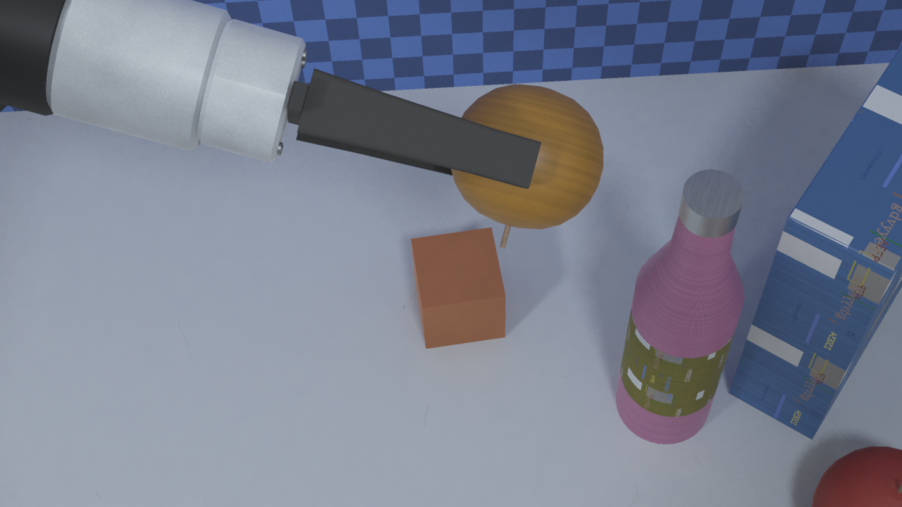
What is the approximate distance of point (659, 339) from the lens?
0.720 m

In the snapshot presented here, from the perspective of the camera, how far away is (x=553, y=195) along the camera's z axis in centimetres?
54.3

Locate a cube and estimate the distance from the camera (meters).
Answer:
(459,287), 0.827 meters

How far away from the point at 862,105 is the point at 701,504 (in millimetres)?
261

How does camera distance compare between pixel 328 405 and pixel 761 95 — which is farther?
pixel 761 95

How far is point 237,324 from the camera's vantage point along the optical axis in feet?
2.881

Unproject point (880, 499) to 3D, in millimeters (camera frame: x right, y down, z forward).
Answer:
(238, 137, 723)

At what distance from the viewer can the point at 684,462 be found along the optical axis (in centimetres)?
81.5

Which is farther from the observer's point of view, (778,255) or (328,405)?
(328,405)

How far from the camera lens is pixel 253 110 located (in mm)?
514

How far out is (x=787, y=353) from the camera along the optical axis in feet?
2.509

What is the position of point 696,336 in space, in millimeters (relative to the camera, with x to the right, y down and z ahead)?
(133, 45, 705)

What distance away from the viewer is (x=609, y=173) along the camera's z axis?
0.937 metres

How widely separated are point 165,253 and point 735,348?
395 mm

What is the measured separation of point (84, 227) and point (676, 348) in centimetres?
44.2

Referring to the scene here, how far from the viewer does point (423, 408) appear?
84.1 cm

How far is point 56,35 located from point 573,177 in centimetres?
21.6

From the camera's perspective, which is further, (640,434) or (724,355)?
(640,434)
